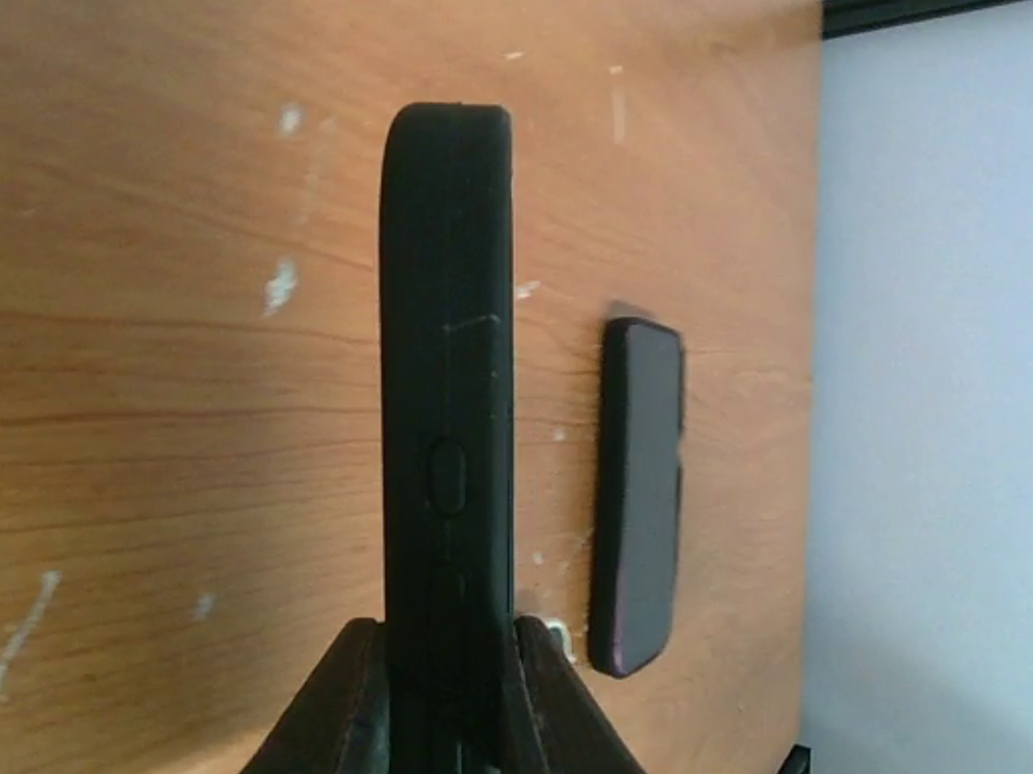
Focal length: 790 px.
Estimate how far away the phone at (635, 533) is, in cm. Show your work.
True size ≈ 15.1 cm
Opposite edges: (629, 673), (646, 318)
Size in pixels = √((646 − 629)² + (673 − 318)²) = 355 px
Depth = focal length × true size ÷ size in pixels = 790 × 15.1 ÷ 355 = 33.6 cm
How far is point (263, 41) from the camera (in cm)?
17.4
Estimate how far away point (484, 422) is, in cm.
7.4
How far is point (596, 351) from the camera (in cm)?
32.6
